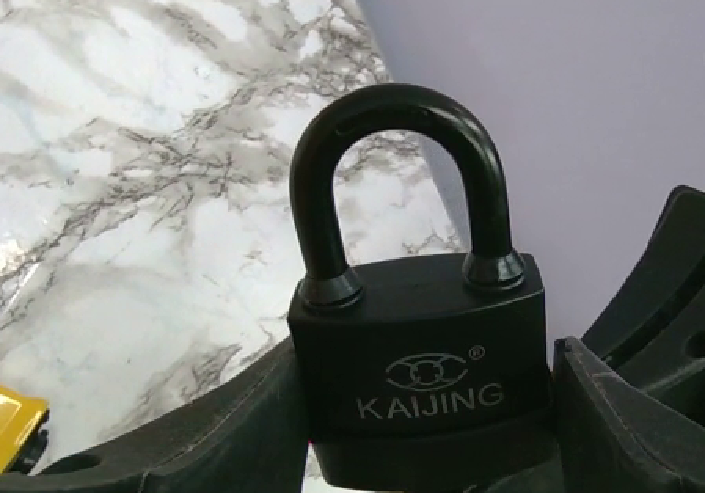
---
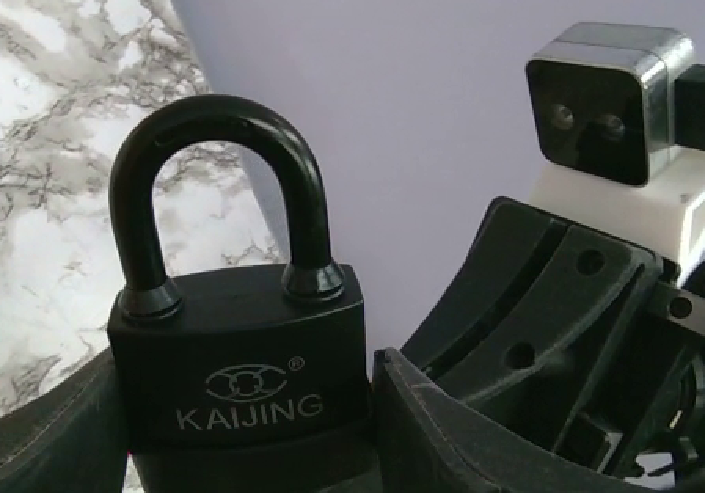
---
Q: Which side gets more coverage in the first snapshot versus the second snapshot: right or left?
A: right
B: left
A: B
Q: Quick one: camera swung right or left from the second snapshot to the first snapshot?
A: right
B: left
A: B
